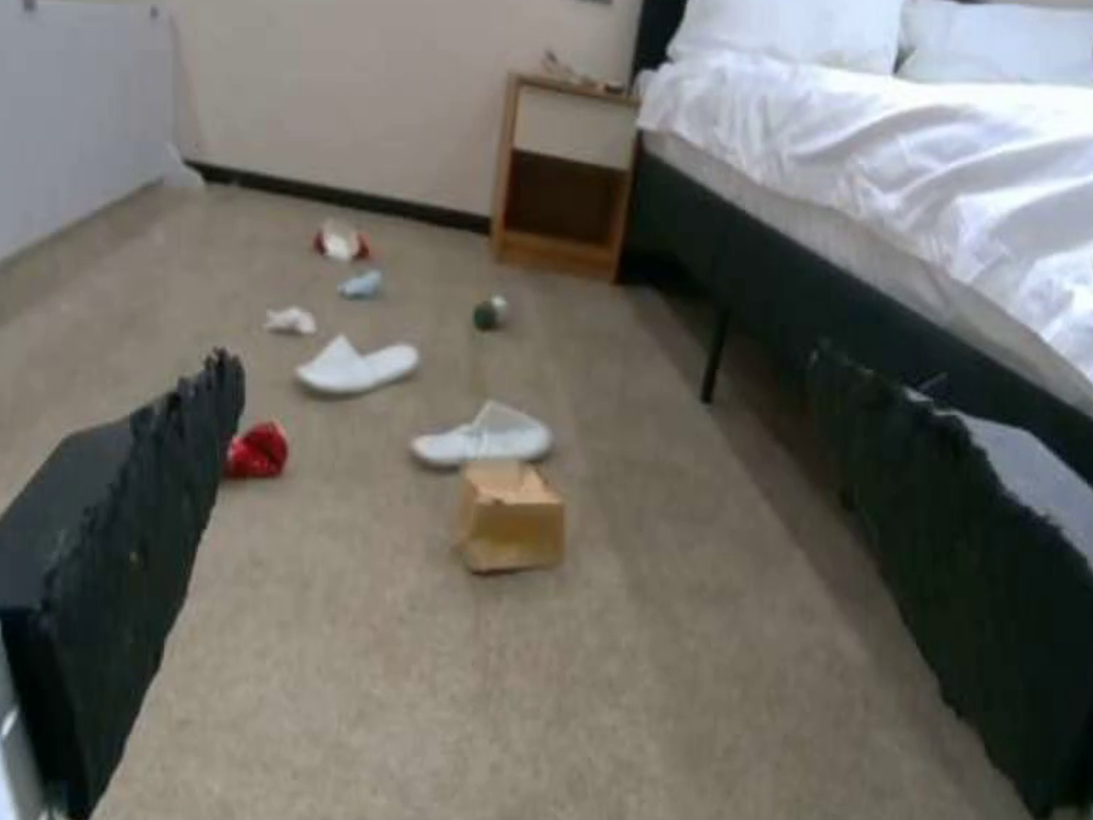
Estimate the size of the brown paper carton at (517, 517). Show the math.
Real span ≈ 14.1 cm
Edges: (460, 517), (563, 517)
Apparent span = 563 - 460 = 103 px
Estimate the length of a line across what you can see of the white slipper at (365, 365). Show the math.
Real span ≈ 22.6 cm
Edges: (304, 365), (416, 365)
Apparent span = 416 - 304 = 112 px
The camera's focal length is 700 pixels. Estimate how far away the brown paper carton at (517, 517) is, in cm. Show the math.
Depth = focal length × real span / apparent span = 700 × 14.1 / 103 = 95.8 cm
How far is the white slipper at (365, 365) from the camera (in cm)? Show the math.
Depth = focal length × real span / apparent span = 700 × 22.6 / 112 = 141.3 cm
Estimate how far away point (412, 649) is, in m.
0.803
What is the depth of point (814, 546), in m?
1.132
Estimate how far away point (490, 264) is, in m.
2.192
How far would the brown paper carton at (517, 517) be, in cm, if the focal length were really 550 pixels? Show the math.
Depth = focal length × real span / apparent span = 550 × 14.1 / 103 = 75.3 cm
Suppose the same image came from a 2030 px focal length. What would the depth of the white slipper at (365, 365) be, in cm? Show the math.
Depth = focal length × real span / apparent span = 2030 × 22.6 / 112 = 409.6 cm
